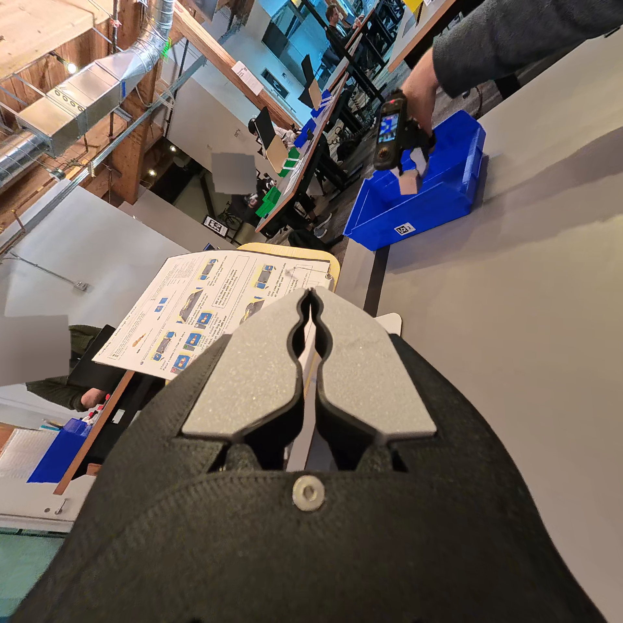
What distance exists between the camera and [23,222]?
3.349 meters

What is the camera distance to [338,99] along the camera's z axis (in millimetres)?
3282

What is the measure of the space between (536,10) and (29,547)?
6.157 m

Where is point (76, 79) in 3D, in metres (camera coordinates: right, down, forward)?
(-2.413, -2.377, 2.680)

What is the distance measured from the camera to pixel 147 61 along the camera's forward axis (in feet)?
10.612

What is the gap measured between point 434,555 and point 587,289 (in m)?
0.420

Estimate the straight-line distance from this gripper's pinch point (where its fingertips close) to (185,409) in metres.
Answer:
0.089

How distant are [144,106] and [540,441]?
6340 mm

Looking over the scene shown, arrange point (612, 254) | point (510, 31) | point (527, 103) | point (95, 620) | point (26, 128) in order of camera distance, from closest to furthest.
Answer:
1. point (95, 620)
2. point (612, 254)
3. point (510, 31)
4. point (527, 103)
5. point (26, 128)

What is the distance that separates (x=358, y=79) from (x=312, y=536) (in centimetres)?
504.9

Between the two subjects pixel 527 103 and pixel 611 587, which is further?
pixel 527 103

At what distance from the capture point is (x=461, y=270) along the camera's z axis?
0.471 metres

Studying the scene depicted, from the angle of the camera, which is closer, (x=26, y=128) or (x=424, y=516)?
(x=424, y=516)

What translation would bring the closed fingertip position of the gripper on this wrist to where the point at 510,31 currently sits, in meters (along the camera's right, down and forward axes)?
(0.272, -0.371, 0.214)

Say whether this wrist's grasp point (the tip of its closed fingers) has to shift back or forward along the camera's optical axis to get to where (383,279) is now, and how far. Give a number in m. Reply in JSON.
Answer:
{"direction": "forward", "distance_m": 0.494}

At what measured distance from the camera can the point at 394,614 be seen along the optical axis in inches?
1.44

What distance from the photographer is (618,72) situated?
41.7 centimetres

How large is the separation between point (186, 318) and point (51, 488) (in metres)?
3.838

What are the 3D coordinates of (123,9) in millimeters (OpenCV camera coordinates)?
(-2315, -3722, 3218)

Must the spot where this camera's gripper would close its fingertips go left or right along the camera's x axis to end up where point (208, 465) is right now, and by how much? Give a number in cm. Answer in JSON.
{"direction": "left", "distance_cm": 2.2}

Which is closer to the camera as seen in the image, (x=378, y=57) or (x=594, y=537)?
(x=594, y=537)

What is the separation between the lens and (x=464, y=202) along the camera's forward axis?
0.497 metres

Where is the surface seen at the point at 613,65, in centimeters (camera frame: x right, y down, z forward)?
(49.6, -40.3, 42.9)

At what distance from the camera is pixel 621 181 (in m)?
0.341

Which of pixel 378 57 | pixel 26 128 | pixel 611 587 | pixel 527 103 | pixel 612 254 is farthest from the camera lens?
pixel 378 57

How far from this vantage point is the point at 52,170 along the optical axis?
282.6 cm

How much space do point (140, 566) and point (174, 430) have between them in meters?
0.026
